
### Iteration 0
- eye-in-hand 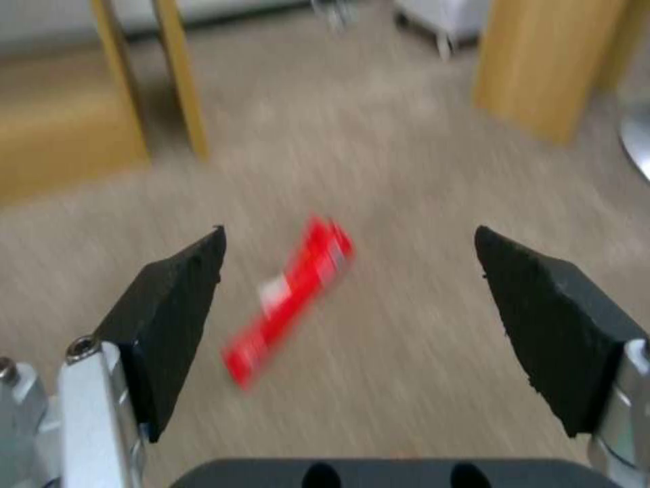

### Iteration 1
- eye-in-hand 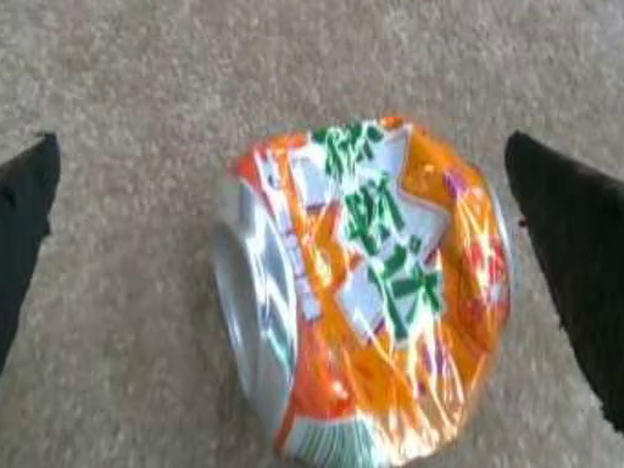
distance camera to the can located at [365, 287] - 0.21 m.
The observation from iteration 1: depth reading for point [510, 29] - 0.36 m.
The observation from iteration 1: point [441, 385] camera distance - 0.21 m.
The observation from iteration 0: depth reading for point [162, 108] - 0.78 m.
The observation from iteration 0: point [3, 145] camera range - 0.56 m.
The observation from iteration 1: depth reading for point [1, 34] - 0.26 m.
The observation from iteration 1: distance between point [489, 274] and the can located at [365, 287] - 0.04 m.
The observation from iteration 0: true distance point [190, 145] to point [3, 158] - 0.31 m.
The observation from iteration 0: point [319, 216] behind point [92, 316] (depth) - 0.12 m.
